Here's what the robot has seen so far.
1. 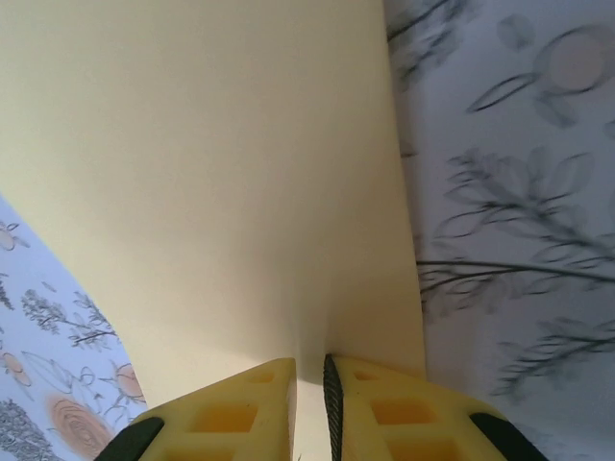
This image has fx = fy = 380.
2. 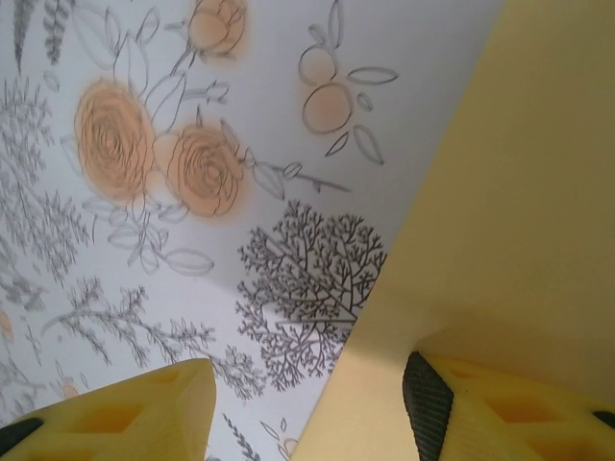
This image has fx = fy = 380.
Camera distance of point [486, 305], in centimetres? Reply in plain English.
The camera is 8.1 centimetres from point [486, 305].
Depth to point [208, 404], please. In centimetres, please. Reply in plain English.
Close to 8.8 centimetres.
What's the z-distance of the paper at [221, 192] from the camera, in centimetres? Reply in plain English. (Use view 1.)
It's roughly 8.3 centimetres from the lens.
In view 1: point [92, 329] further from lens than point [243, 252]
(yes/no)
Yes
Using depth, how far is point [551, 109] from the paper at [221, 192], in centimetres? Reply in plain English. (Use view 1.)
~6.3 centimetres
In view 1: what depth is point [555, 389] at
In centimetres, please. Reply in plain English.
It's roughly 7.2 centimetres from the lens.
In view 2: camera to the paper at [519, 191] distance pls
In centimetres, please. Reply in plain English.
7.4 centimetres, roughly.
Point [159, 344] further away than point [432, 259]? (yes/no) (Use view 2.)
Yes
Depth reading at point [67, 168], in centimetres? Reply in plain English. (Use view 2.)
It's 14.1 centimetres away.
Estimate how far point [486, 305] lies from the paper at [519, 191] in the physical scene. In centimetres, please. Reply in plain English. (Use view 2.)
Somewhere around 2.5 centimetres.
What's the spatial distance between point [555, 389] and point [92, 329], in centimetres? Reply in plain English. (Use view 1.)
Straight line: 13.3 centimetres.
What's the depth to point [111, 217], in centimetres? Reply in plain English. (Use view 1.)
That's 10.0 centimetres.
